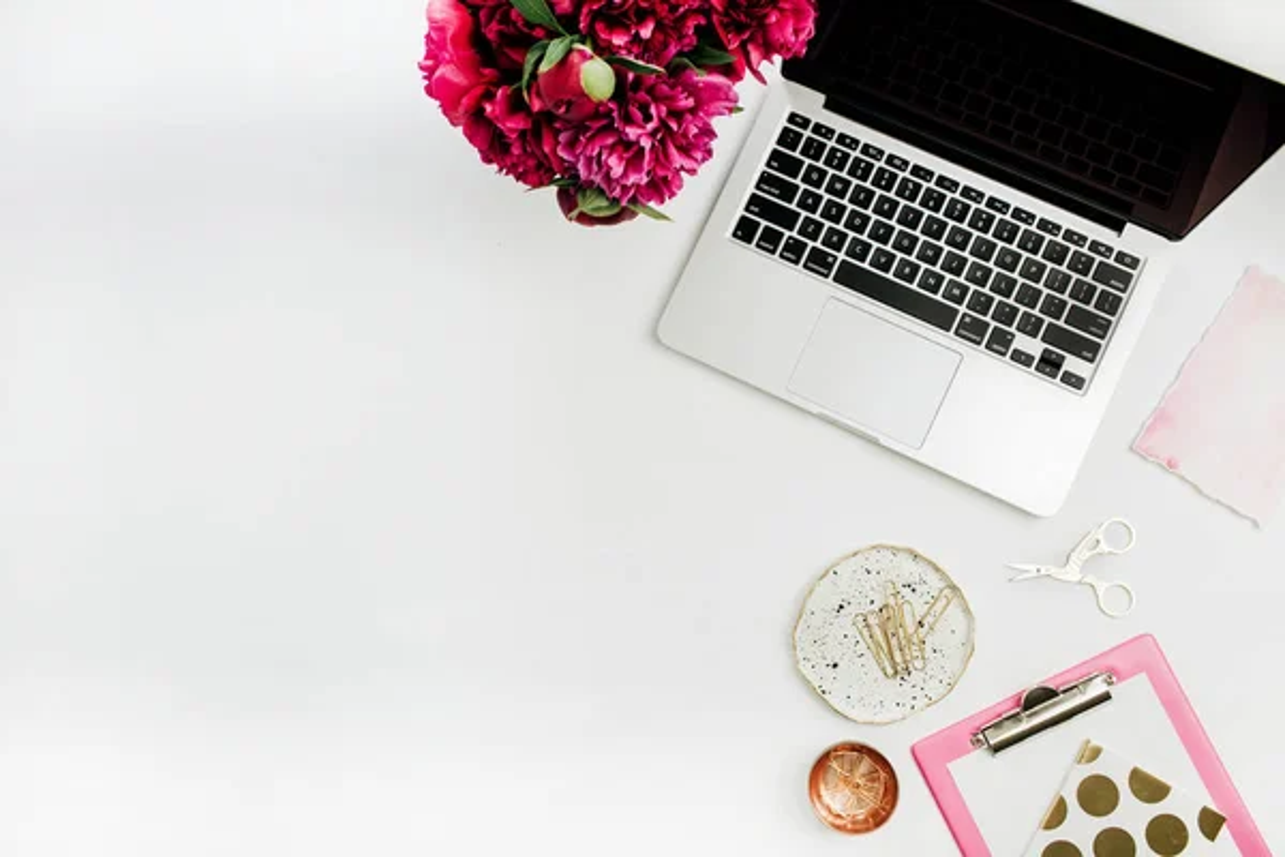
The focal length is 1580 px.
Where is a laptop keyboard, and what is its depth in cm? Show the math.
Position in the image: (939, 251)
Endpoints: (759, 174), (1110, 328)
Span in pixels = √((1110 − 759)² + (328 − 174)²) = 383 px
True span ≈ 27.6 cm
Depth = focal length × true span / span in pixels = 1580 × 27.6 / 383 = 113.9 cm
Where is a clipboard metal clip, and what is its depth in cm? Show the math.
Position in the image: (1044, 712)
Endpoints: (973, 744), (1114, 678)
Span in pixels = √((1114 − 973)² + (744 − 678)²) = 156 px
True span ≈ 11.0 cm
Depth = focal length × true span / span in pixels = 1580 × 11.0 / 156 = 111.4 cm
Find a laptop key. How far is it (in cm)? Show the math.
Position in the image: (896, 296)
Endpoints: (836, 271), (954, 322)
Span in pixels = √((954 − 836)² + (322 − 271)²) = 129 px
True span ≈ 9.3 cm
Depth = focal length × true span / span in pixels = 1580 × 9.3 / 129 = 113.9 cm
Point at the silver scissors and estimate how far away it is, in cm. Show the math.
Position in the image: (1078, 562)
Endpoints: (1011, 581), (1131, 549)
Span in pixels = √((1131 − 1011)² + (581 − 549)²) = 124 px
True span ≈ 8.8 cm
Depth = focal length × true span / span in pixels = 1580 × 8.8 / 124 = 112.1 cm
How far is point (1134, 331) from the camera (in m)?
1.115
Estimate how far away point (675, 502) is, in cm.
115.5
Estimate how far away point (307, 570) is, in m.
1.171
